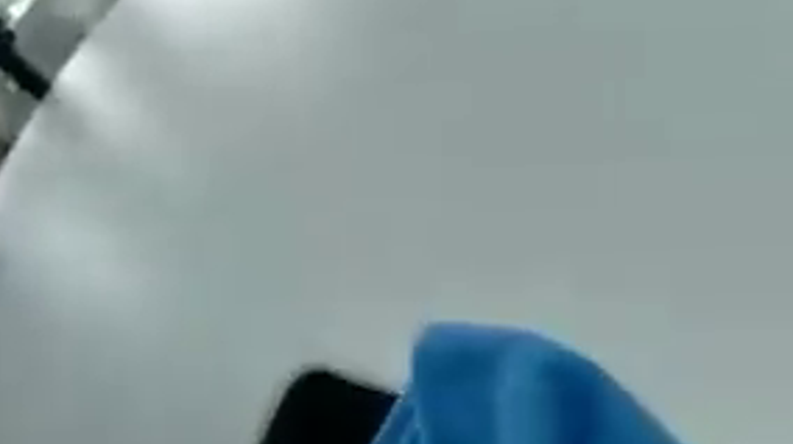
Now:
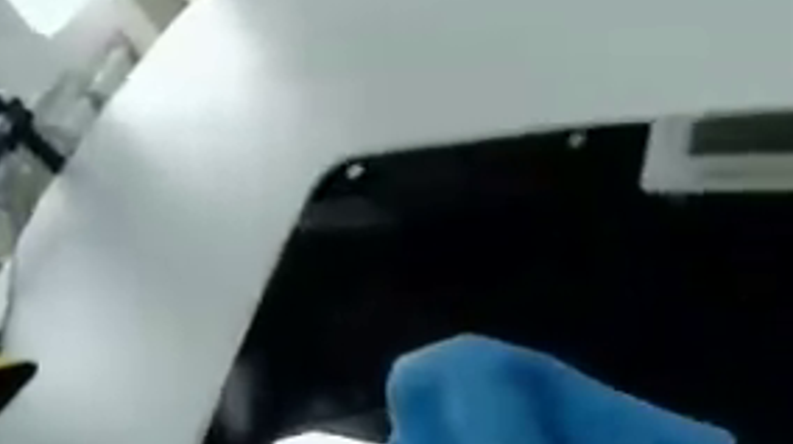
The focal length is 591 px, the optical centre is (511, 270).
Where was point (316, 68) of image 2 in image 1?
[299, 107]
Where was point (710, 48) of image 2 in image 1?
out of view
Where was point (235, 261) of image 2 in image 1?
[184, 441]
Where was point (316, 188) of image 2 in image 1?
[281, 389]
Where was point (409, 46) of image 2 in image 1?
[427, 122]
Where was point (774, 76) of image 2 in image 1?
out of view
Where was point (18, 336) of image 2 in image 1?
out of view
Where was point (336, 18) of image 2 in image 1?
[336, 12]
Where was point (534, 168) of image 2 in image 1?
out of view
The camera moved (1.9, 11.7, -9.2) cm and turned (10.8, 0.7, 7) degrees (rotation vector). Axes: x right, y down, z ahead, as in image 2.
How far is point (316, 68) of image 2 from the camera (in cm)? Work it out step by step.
Same point in image 1: (299, 107)
Lens distortion: too large to triangulate
Estimated depth ≈ 35.3 cm
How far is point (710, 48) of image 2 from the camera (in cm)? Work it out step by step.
Same point in image 1: out of view, so can't triangulate
Estimated depth ≈ 21.5 cm
